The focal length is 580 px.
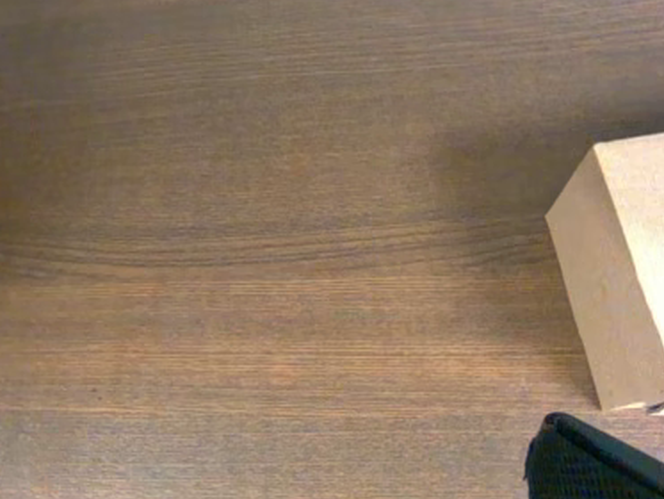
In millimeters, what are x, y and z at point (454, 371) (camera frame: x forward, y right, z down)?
(388, 78, 79)

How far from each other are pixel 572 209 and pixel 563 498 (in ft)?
1.00

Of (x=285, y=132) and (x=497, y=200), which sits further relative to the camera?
(x=285, y=132)

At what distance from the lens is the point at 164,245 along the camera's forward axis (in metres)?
0.43

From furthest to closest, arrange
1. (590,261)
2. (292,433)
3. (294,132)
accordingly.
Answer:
(294,132) → (292,433) → (590,261)

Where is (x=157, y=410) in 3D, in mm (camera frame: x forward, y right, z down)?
(390, -121, 112)

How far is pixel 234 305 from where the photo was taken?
414 millimetres

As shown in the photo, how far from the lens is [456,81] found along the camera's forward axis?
46.8 cm

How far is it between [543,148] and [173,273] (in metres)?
0.29

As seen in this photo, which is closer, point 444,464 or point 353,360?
point 444,464

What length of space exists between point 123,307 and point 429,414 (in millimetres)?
229

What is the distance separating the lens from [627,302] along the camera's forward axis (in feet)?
1.03

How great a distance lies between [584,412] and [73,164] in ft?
1.38

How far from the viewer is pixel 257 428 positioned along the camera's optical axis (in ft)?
1.25

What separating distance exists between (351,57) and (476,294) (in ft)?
0.72

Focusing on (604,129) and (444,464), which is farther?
(604,129)

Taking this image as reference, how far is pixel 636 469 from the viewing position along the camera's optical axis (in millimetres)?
77

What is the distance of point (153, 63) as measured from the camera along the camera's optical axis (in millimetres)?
501

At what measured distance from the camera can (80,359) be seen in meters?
0.41

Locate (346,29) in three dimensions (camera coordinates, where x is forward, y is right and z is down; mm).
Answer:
(497, 11, -188)

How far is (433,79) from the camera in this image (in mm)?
471

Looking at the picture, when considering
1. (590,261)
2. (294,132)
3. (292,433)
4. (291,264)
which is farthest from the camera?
(294,132)

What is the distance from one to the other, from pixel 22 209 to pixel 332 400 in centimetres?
29.9
